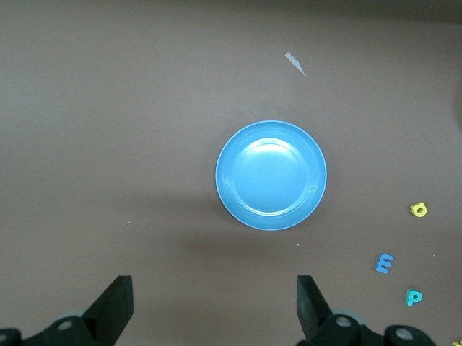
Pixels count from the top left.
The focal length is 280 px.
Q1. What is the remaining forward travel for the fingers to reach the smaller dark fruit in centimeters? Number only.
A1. not in frame

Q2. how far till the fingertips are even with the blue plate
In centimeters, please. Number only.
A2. 35.7

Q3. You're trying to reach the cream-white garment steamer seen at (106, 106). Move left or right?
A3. no cream-white garment steamer in view

